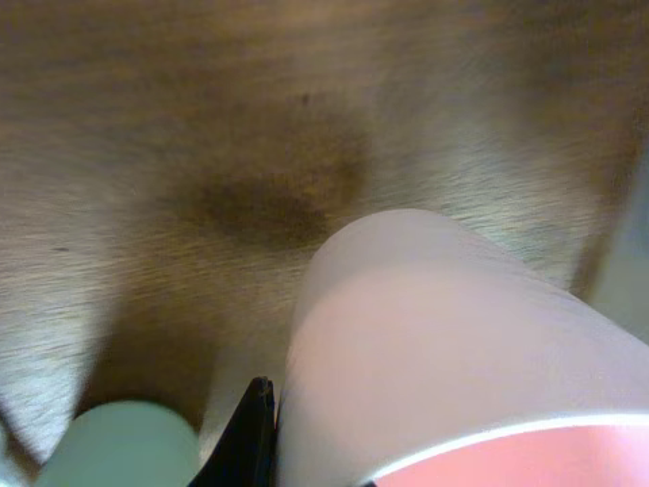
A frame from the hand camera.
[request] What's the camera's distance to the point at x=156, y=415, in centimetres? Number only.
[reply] 17.4
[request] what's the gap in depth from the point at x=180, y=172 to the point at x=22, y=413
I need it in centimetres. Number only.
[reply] 3.2
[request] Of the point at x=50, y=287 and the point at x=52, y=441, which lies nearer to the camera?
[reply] point at x=50, y=287
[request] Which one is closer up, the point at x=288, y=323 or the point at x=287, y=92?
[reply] point at x=287, y=92
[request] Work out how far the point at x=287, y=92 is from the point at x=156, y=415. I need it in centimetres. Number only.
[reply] 13.6
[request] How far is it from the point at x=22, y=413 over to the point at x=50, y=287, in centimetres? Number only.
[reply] 6.7
